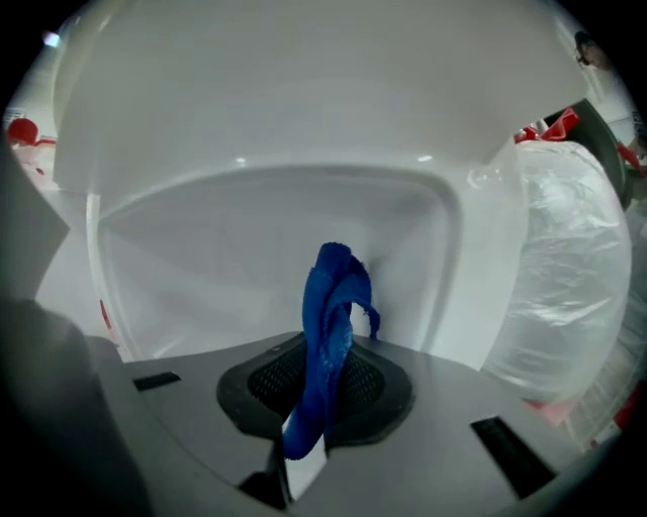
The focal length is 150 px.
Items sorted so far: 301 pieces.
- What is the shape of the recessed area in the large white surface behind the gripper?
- Roughly rectangular with rounded corners
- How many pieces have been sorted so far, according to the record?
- According to the record, 301 pieces have been sorted so far.
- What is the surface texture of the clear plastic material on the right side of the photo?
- Wrinkled and shiny
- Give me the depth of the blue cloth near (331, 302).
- approx. 3.6in
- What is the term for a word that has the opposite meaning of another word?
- A word with the opposite meaning of another is called an antonym.
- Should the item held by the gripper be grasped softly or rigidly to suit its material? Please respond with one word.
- Softly
